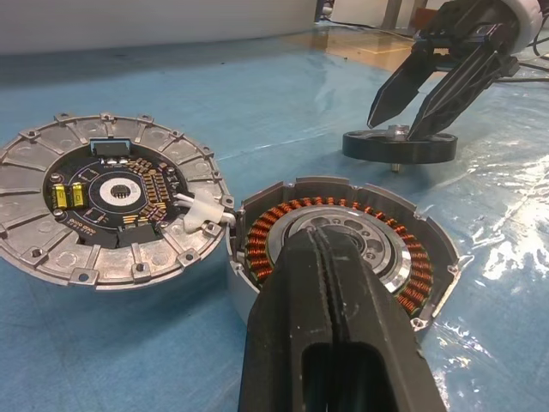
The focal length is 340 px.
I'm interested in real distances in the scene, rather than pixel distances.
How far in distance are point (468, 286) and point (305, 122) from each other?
0.222m

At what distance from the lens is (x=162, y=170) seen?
0.516 ft

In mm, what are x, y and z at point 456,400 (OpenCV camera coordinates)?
(68, 73, 125)

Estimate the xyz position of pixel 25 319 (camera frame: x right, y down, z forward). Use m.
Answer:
(-0.103, 0.046, 0.136)

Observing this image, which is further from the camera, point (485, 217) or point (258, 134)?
point (258, 134)

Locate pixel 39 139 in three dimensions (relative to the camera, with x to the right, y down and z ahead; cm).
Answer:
(-10.0, -2.9, 14.0)

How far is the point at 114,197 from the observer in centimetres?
13.9

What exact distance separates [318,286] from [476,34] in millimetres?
237

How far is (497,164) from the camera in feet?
0.960

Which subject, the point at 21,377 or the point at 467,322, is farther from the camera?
the point at 467,322

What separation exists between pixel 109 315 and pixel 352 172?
0.193m

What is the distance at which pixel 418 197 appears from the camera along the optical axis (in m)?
0.240

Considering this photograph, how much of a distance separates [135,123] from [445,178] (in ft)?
0.745

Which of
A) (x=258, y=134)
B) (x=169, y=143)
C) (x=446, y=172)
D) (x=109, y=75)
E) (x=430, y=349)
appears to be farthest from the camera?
(x=109, y=75)

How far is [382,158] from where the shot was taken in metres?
0.230

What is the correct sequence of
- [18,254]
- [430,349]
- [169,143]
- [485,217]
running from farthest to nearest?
[485,217]
[169,143]
[430,349]
[18,254]

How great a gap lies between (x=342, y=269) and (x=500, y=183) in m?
0.255

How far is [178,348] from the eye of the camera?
13.2 cm

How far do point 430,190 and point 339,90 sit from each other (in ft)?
0.806

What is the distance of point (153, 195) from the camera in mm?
145

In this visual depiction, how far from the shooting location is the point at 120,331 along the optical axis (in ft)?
0.443

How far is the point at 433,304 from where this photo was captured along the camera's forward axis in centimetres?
11.9

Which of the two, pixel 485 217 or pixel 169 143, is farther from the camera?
pixel 485 217
